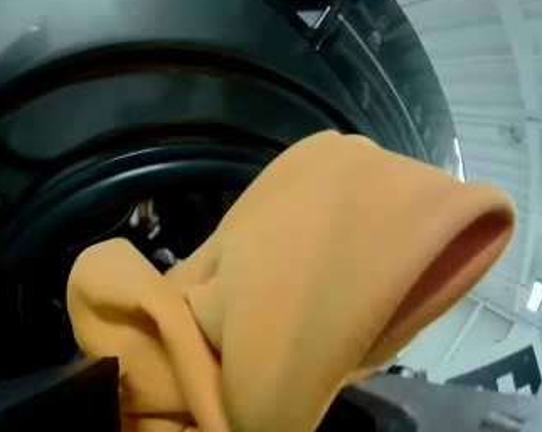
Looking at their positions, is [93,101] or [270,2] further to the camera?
[270,2]

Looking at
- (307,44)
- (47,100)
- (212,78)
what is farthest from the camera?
(307,44)

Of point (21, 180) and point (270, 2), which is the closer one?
point (21, 180)

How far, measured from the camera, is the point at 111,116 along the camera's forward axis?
106 millimetres

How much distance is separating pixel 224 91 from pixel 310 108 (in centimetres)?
5.9

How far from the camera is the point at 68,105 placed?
0.09 metres

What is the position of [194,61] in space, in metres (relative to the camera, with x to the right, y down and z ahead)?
(-0.035, -0.081, 0.116)

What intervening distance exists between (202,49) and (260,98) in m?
0.04

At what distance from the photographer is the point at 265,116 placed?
5.95 inches

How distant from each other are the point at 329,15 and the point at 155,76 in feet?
0.42

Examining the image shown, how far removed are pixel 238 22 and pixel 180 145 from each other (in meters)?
0.08

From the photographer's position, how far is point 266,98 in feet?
0.48

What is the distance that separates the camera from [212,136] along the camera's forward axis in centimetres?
14.0

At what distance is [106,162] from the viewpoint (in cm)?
11.1

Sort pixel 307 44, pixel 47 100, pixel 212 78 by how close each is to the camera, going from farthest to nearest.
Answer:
pixel 307 44 → pixel 212 78 → pixel 47 100

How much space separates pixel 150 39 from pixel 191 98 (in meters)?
0.04

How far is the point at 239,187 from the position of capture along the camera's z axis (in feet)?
0.51

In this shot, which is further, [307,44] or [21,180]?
[307,44]

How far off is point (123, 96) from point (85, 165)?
0.04 meters

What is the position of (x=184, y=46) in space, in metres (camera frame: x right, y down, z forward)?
(-0.038, -0.087, 0.109)

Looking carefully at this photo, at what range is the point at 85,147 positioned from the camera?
4.06 inches

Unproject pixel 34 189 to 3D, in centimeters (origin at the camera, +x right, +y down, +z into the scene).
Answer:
(-12.0, -1.7, 9.4)

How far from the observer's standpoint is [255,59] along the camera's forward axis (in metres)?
0.13
